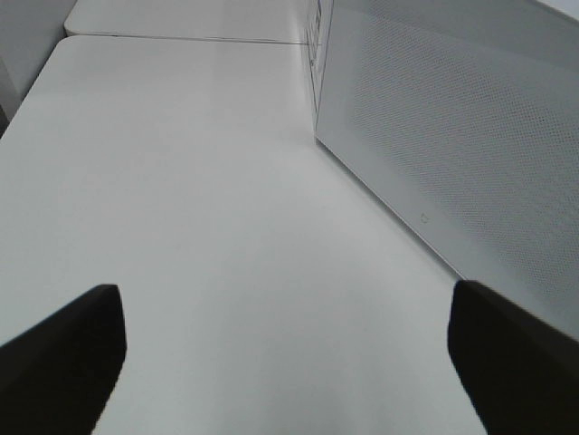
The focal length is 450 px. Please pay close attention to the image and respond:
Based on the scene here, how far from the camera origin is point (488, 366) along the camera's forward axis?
0.103 m

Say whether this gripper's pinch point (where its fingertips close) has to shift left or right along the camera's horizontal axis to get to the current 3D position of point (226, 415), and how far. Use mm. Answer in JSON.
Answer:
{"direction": "left", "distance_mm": 45}

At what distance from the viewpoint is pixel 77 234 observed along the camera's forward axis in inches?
17.22

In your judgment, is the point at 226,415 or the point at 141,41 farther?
the point at 141,41

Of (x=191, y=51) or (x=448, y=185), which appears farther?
(x=191, y=51)

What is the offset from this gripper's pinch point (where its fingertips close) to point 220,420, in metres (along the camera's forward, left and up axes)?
(0.210, 0.049, -0.131)

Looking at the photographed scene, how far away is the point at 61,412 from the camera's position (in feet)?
0.294

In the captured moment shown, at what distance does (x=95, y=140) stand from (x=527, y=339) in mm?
528

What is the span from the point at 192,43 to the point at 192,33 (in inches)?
1.23

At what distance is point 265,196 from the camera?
48.5 centimetres

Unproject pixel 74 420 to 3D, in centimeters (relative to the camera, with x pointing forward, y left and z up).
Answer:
(9.4, 4.5, -4.7)

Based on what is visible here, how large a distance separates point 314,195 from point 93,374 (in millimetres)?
396

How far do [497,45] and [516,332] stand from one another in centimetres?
26.7

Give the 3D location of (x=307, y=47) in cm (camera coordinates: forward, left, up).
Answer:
(69.4, -3.0, 23.2)

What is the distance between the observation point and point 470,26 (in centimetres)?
31.6

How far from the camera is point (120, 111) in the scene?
56.8 centimetres

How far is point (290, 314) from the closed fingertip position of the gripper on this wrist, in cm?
28.1

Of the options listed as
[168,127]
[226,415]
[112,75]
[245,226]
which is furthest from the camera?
[112,75]

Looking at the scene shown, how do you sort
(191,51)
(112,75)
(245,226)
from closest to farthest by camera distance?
(245,226) < (112,75) < (191,51)

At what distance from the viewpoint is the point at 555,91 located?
0.930 ft

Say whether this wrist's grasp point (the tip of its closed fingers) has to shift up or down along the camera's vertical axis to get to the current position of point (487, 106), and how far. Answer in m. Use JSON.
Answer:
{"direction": "up", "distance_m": 0.098}

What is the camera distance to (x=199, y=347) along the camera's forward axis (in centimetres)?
36.8

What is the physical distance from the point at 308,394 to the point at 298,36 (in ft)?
1.809

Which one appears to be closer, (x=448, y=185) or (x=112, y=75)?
(x=448, y=185)

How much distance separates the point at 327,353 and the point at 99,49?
549 millimetres

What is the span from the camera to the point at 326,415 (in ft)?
1.107

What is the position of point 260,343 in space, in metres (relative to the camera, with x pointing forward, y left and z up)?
(0.373, 0.023, -0.121)
